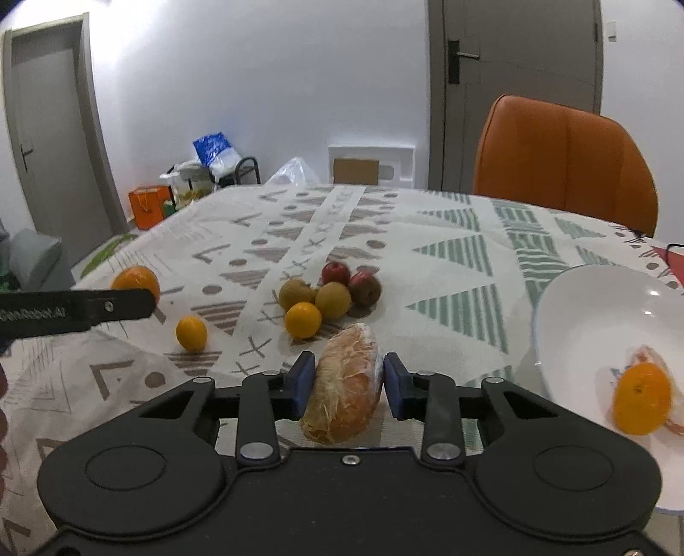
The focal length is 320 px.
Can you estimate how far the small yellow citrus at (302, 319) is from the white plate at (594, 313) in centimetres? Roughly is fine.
22 centimetres.
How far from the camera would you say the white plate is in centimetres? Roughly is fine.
19 centimetres.
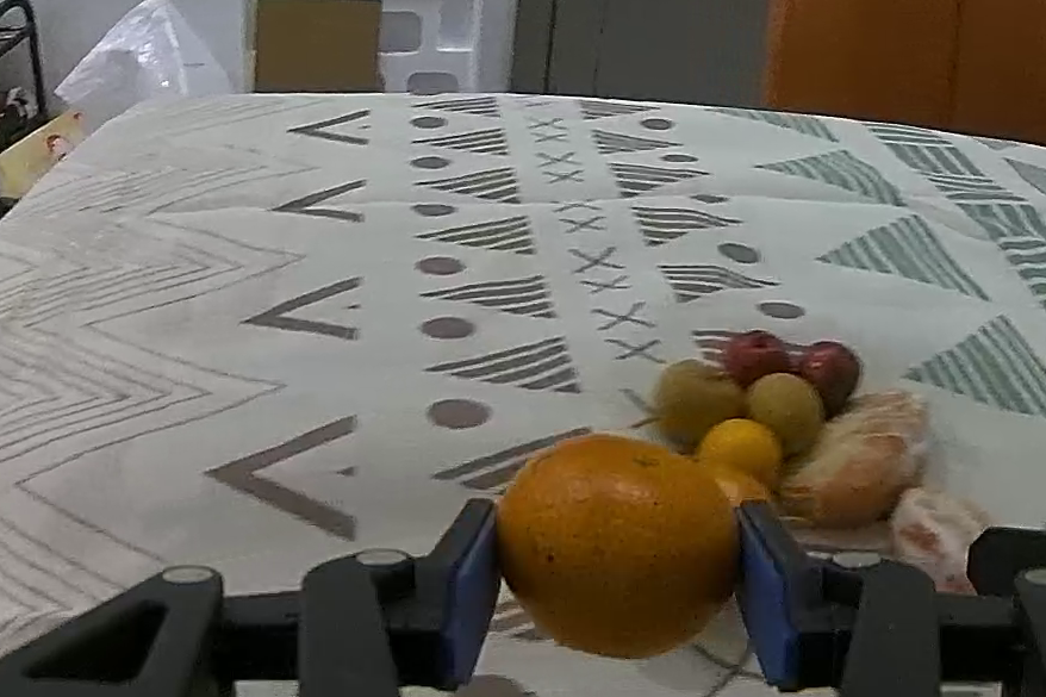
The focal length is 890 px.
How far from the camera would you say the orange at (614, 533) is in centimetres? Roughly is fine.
13 centimetres.
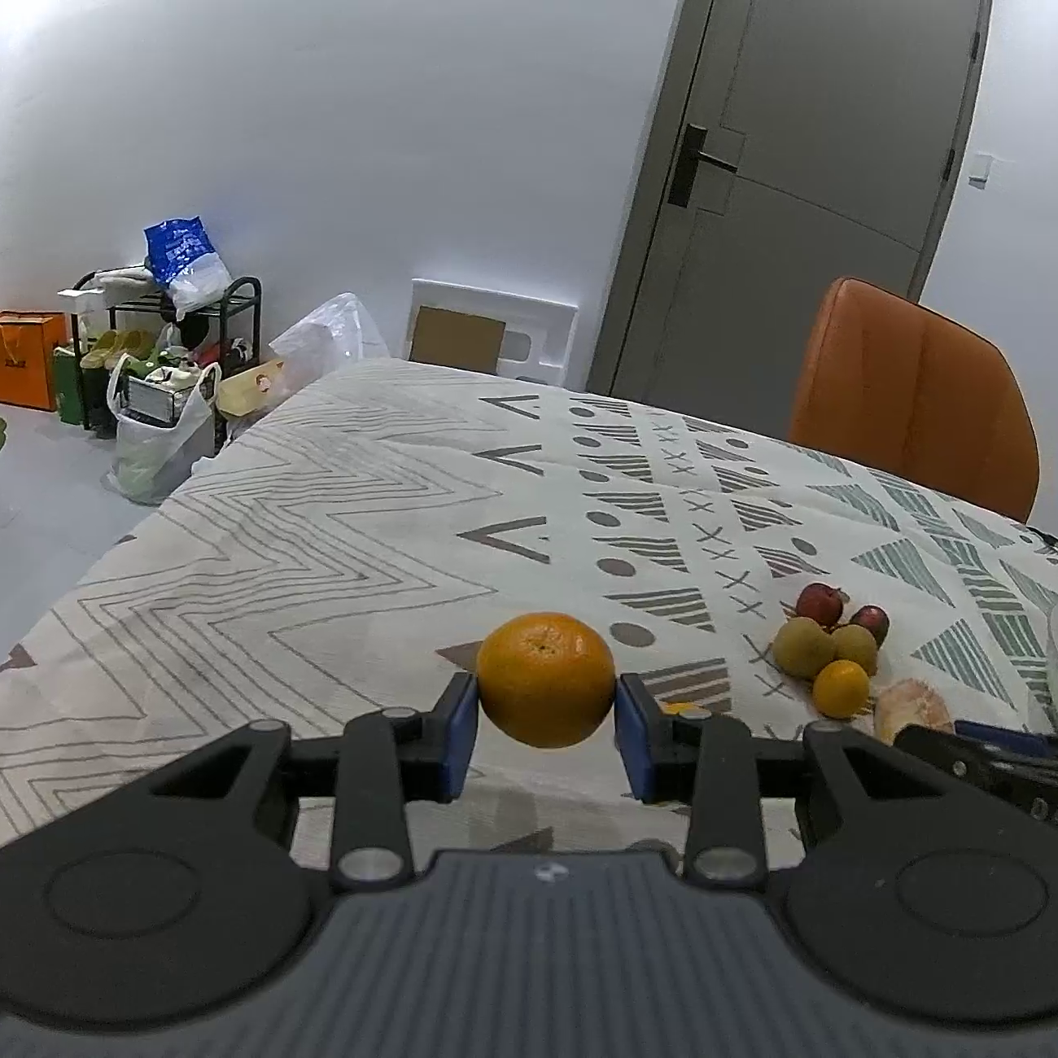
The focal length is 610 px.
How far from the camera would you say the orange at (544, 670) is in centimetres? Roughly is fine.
14 centimetres.
